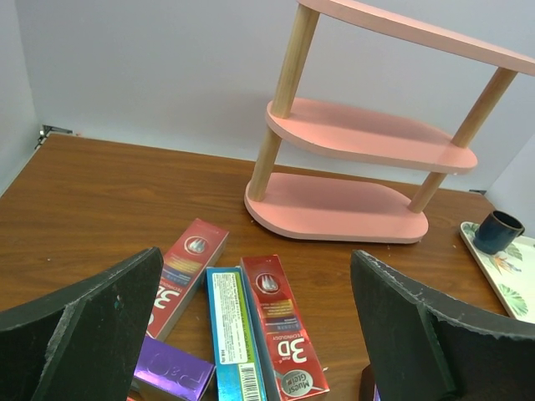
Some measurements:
<question>Compared to the purple carton seen at (168,373), does the red carton seen at (292,371) lie to the left or the right in this wrist-camera image?
Options: left | right</question>
<answer>right</answer>
<question>Which side of the blue toothpaste carton seen at (238,372) are the jaws on in the picture, left or right?
Options: right | left</question>
<answer>right</answer>
